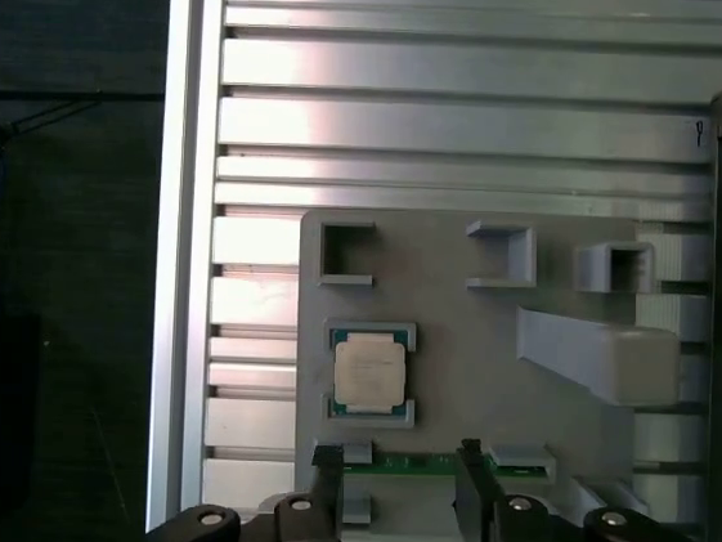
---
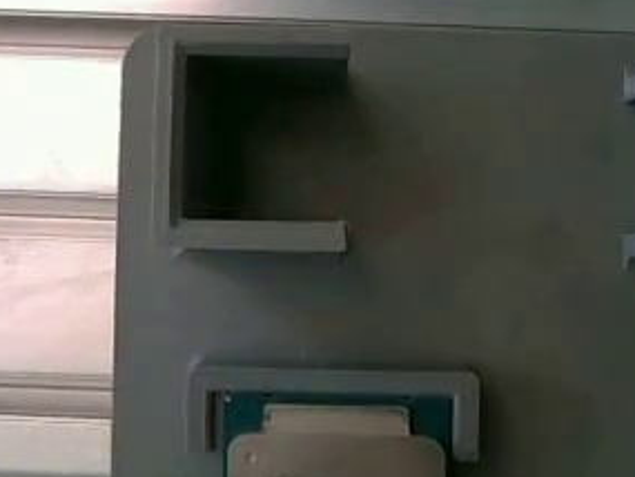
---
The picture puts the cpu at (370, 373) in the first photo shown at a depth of 0.314 m.
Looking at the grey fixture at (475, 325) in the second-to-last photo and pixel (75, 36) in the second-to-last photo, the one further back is pixel (75, 36) in the second-to-last photo.
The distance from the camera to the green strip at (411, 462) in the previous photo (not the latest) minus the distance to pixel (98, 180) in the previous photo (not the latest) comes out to -0.894 m.
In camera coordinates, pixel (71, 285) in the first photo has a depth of 1.202 m.
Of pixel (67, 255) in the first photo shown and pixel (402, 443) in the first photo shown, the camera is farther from pixel (67, 255) in the first photo shown.
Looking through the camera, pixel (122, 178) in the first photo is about 1.206 m away.
